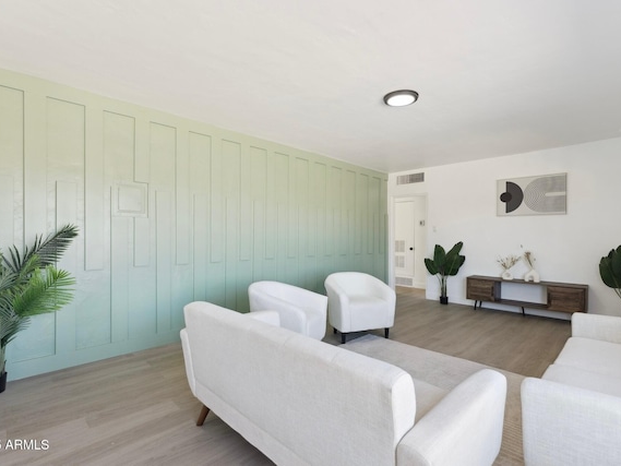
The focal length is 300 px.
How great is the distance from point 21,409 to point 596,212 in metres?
6.74

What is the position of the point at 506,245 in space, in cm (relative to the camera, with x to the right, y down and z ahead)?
(338, 21, 502)

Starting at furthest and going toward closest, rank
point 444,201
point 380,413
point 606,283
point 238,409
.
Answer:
point 444,201
point 606,283
point 238,409
point 380,413

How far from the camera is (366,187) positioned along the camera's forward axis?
603 centimetres

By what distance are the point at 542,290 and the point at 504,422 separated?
3.62 metres

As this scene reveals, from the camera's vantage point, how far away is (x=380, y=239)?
632cm

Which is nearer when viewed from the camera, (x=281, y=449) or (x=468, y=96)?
(x=281, y=449)

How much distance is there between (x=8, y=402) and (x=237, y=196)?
2.78 m

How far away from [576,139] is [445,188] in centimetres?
205

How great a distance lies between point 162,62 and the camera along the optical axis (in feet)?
8.06

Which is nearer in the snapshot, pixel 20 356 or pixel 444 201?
pixel 20 356

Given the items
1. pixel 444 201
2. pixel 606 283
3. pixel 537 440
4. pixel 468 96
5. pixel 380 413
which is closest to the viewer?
pixel 380 413

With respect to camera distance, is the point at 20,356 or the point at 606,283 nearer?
the point at 20,356

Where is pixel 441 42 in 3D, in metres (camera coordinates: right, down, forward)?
(0.93, -1.36, 2.09)

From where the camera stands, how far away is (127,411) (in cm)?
218

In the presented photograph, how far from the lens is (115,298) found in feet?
10.2

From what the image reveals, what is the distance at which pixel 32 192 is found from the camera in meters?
2.71

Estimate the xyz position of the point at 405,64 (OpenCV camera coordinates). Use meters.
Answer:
(0.77, -1.36, 2.39)

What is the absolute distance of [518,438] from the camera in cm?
182

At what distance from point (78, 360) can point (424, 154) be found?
209 inches

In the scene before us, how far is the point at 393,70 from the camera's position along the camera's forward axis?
2.47 metres

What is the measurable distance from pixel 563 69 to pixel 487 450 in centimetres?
287

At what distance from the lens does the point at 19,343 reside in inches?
104
